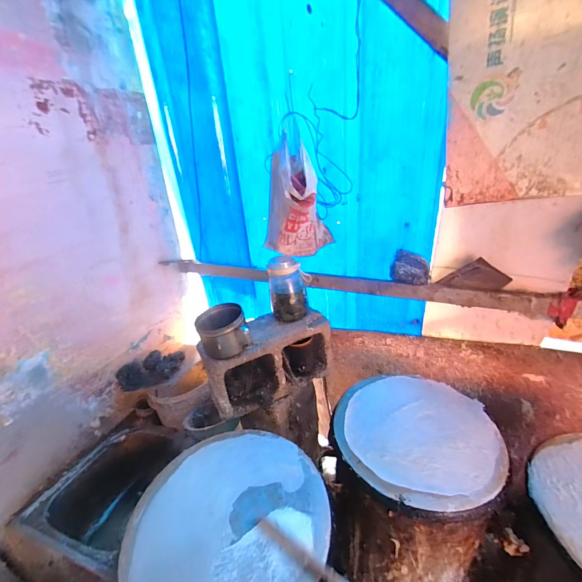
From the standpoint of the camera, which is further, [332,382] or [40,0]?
[332,382]

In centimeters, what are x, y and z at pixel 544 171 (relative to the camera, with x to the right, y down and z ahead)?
(55.7, -26.3, 67.4)

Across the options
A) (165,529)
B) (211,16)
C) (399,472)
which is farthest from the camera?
(211,16)

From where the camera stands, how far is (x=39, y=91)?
0.78m

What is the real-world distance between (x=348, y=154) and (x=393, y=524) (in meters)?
0.90

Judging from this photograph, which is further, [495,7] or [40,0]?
[40,0]

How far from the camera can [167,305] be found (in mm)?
1253

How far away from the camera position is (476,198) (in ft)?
2.45

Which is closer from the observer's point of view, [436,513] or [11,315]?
[436,513]

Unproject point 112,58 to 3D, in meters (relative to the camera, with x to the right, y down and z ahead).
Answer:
(-0.557, -0.726, 0.955)

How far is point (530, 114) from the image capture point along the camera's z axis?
2.122 ft

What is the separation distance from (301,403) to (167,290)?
0.70 m

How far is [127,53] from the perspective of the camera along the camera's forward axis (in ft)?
3.29

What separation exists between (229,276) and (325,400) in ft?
2.22

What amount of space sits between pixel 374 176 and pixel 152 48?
2.655 ft

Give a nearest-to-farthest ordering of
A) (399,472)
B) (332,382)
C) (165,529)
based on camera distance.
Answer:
(165,529) → (399,472) → (332,382)

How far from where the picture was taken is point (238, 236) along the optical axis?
3.729 ft

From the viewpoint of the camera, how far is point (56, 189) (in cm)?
82.3

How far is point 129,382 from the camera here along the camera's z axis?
42.99 inches

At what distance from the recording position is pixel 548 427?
960 mm

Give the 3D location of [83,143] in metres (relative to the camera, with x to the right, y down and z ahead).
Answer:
(-0.603, -0.429, 0.889)

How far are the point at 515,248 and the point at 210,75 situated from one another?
995 mm

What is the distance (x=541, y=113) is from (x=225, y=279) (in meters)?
1.06
